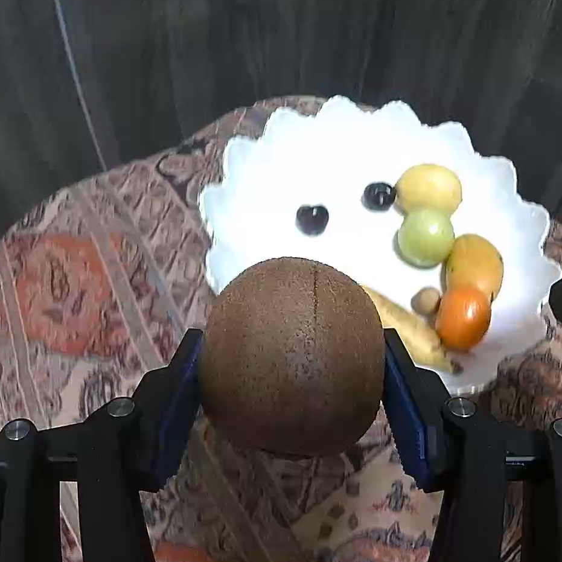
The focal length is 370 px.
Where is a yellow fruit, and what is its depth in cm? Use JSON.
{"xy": [428, 188], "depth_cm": 30.1}
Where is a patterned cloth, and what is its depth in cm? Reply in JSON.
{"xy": [65, 278], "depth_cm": 28.0}
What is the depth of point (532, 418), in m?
0.223
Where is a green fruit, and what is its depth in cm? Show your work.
Position in the image: (425, 238)
Edges: (417, 267), (432, 208)
Apparent size = sqrt((432 - 417)^2 + (267 - 208)^2) = 61 px
Real size ≈ 4.9 cm
Depth = focal length * real size / apparent size = 370 * 4.9 / 61 = 29.7 cm
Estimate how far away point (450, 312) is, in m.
0.230
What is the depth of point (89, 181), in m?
0.357
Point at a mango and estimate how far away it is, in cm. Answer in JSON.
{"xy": [474, 262], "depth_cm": 26.5}
